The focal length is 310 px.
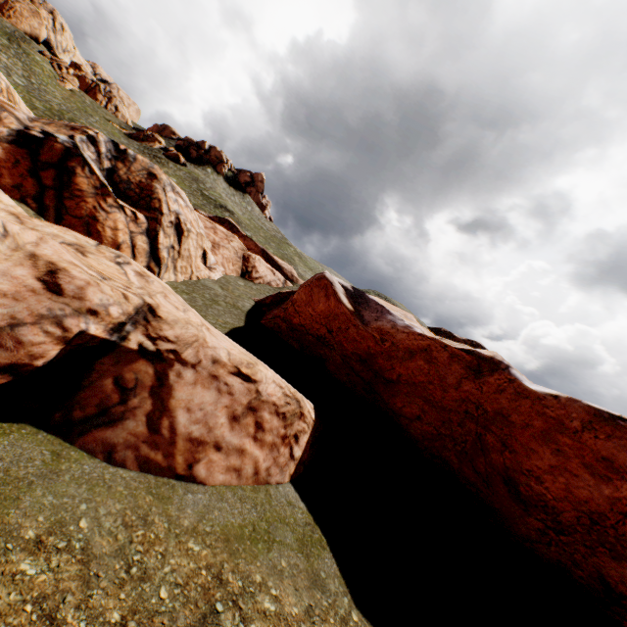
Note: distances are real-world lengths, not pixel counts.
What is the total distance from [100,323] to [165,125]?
79.6 meters

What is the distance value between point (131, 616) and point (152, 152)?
6361 cm

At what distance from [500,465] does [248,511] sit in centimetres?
1213

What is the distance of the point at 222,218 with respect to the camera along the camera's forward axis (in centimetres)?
3803

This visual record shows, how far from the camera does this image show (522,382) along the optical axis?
45.2 feet

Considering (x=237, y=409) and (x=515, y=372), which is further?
(x=515, y=372)

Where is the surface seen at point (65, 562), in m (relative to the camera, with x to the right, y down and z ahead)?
(-4.54, 4.56, 5.73)

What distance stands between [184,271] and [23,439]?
16.1 m

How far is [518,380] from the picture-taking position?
13.9m

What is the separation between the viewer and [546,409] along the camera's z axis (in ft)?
42.6

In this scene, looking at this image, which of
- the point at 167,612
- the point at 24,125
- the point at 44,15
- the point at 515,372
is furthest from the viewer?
the point at 44,15

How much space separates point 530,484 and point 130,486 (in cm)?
1531

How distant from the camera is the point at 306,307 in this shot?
20500mm

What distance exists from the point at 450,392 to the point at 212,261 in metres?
21.0

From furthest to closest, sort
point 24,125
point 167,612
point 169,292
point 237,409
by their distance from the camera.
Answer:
point 24,125
point 169,292
point 237,409
point 167,612

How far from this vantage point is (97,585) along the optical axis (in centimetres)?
575

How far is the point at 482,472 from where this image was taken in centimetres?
1541

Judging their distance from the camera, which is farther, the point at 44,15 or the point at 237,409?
the point at 44,15

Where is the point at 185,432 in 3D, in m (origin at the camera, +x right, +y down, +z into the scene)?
(-3.66, 3.41, 8.98)

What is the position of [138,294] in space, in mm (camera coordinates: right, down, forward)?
(-5556, -607, 9961)

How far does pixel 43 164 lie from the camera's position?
49.0ft

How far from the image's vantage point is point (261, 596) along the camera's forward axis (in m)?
7.07

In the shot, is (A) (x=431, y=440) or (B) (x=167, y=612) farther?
(A) (x=431, y=440)
